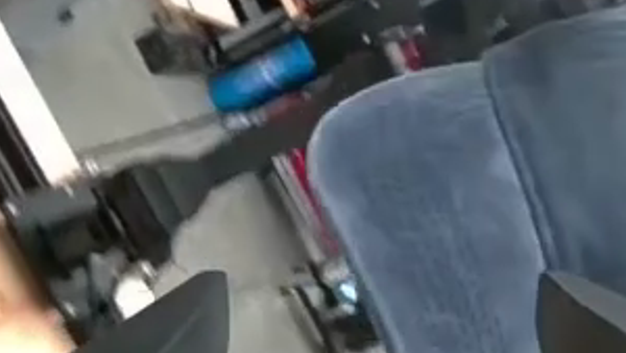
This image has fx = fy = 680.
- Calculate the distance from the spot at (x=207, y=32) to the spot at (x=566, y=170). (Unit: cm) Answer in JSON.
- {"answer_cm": 221.8}
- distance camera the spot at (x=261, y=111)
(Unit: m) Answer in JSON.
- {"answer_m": 4.502}
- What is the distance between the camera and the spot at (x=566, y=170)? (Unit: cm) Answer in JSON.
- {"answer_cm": 22.5}
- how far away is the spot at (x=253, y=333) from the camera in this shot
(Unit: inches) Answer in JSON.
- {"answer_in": 133.1}
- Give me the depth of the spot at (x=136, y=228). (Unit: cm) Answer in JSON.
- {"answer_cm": 63.5}
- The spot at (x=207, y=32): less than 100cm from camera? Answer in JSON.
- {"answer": false}
